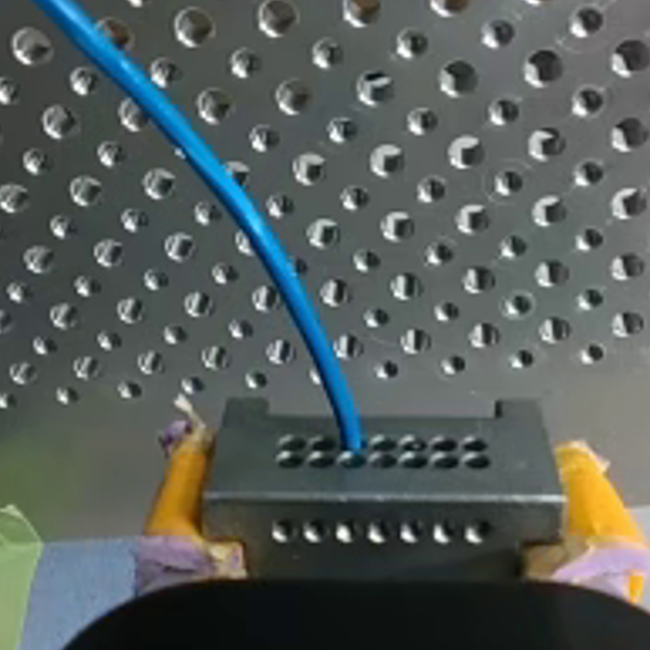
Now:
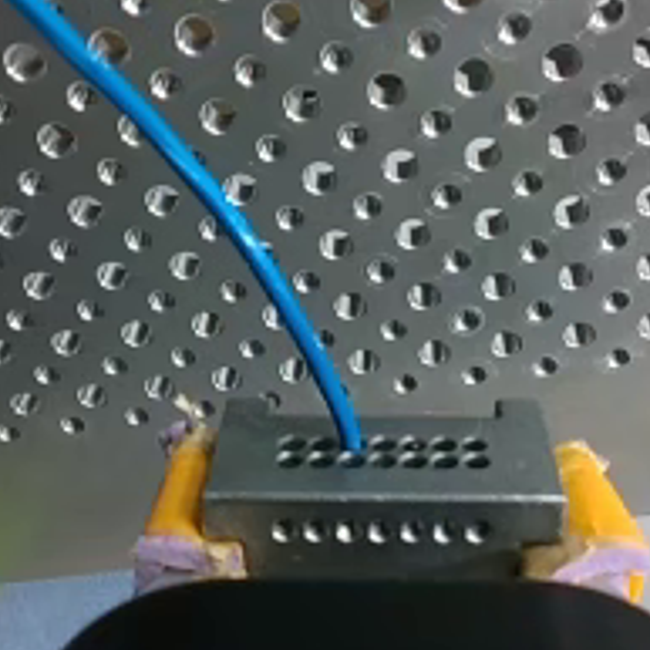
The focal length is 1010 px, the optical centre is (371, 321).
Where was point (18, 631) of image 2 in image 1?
[62, 589]
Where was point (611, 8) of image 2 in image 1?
out of view
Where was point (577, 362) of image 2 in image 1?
[623, 350]
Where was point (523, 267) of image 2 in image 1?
[577, 255]
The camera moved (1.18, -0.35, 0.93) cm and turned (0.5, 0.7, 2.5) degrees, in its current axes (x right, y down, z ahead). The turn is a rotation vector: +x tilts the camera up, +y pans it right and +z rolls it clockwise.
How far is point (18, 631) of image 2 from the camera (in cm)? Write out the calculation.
Same point in image 1: (62, 589)
Lens distortion: small
With the camera's turn undone = (62, 589) rotated by (-0.5, -0.7, -2.5) degrees = (60, 613)
Disparity in x = 60 - 18 = 42 px
Pixels from centre = 60 - 371 = -311 px
Depth = (focal length * move right - pixels from centre * move ahead) / disparity = (1010 * 1.18 - (-311) * 0.93) / 42 = (1191.8 - (-289.23)) / 42 = 1481.03 / 42 = 35.3 cm
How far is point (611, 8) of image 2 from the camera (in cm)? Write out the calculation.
Same point in image 1: out of view, so can't triangulate
Depth: about 22.4 cm
